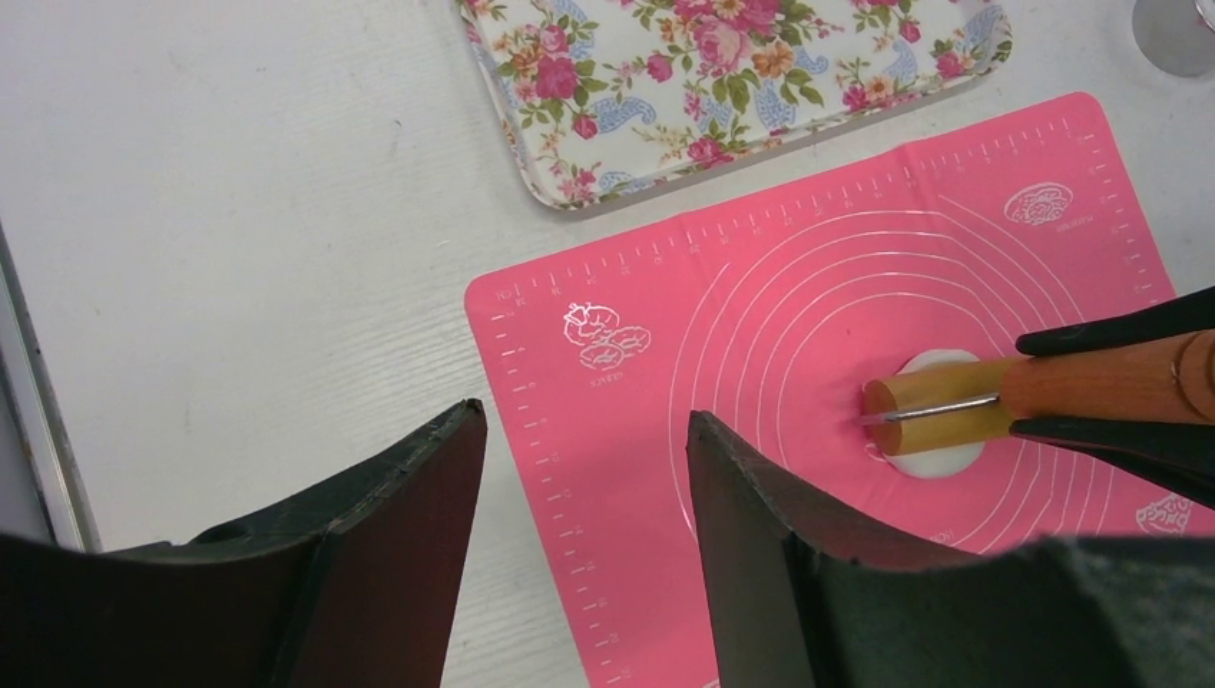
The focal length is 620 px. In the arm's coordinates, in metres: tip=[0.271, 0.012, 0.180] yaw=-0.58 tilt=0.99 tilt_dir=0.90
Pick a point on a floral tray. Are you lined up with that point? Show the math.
Floral tray: at (646, 89)
Going straight down, the gripper lands at: (553, 417)
Gap right in the image ≈ 0.049 m
Gap up in the image ≈ 0.179 m
Image right, in the arm's axes = (cos(yaw), sin(yaw)) = (cos(-0.58), sin(-0.58)) = (0.836, -0.548)
Image up, in the arm's axes = (-sin(yaw), cos(yaw)) = (0.548, 0.836)
Move = gap right × image right + gap up × image up = 0.049 × (0.836, -0.548) + 0.179 × (0.548, 0.836) = (0.139, 0.123) m
Goal = tip + move = (0.271, 0.012) + (0.139, 0.123) = (0.410, 0.135) m
Distance to move = √(0.139² + 0.123²) = 0.186 m
Lined up (within 0.02 m)? 0.186 ≥ 0.02, so no
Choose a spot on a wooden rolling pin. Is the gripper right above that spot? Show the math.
Wooden rolling pin: at (1145, 380)
Going straight down, the gripper lands at: (553, 417)
Gap right in the image ≈ 0.191 m
Gap up in the image ≈ 0.013 m
Image right, in the arm's axes = (cos(yaw), sin(yaw)) = (cos(-0.58), sin(-0.58)) = (0.836, -0.548)
Image up, in the arm's axes = (-sin(yaw), cos(yaw)) = (0.548, 0.836)
Move = gap right × image right + gap up × image up = 0.191 × (0.836, -0.548) + 0.013 × (0.548, 0.836) = (0.167, -0.094) m
Goal = tip + move = (0.271, 0.012) + (0.167, -0.094) = (0.438, -0.082) m
Distance to move = √(0.167² + (-0.094)²) = 0.192 m
Lined up (within 0.02 m)? 0.192 ≥ 0.02, so no
